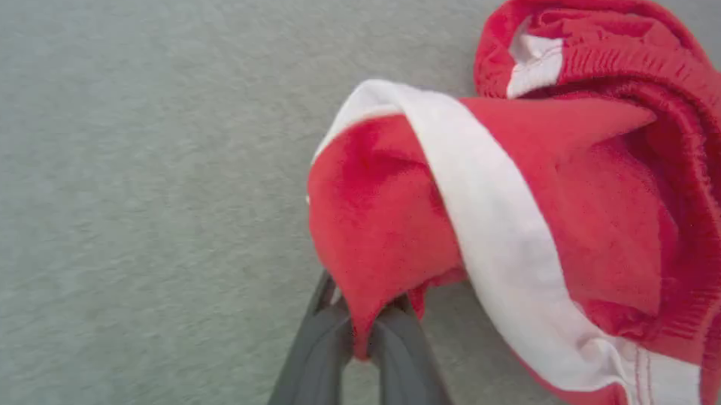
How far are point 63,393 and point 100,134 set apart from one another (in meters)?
0.105

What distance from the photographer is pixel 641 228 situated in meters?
0.137

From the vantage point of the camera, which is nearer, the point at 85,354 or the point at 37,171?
the point at 85,354

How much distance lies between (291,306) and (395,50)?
151 millimetres

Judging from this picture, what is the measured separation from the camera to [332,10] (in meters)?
0.227

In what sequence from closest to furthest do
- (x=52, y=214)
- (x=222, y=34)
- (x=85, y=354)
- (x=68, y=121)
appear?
(x=85, y=354) < (x=52, y=214) < (x=68, y=121) < (x=222, y=34)

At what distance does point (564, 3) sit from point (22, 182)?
0.860ft

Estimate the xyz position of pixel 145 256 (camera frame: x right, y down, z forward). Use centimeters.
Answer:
(-8.0, 2.0, 14.0)

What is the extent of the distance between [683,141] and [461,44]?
0.415 ft

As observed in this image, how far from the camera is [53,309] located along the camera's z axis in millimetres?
129

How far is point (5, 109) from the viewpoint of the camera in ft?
0.564

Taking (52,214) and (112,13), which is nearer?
(52,214)

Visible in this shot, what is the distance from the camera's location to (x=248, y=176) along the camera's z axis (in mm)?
160

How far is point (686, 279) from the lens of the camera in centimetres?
13.4

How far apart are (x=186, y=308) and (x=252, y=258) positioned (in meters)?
0.028

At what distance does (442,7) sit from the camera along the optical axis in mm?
238

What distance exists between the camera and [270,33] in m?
0.210

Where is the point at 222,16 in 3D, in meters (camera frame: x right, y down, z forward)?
(-0.080, -0.107, 0.216)

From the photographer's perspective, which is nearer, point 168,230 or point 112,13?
point 168,230

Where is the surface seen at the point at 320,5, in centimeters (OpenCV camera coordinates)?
(-2.5, -12.1, 22.8)

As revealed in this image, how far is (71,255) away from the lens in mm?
138

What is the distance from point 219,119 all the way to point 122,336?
97 mm

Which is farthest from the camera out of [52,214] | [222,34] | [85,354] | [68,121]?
[222,34]
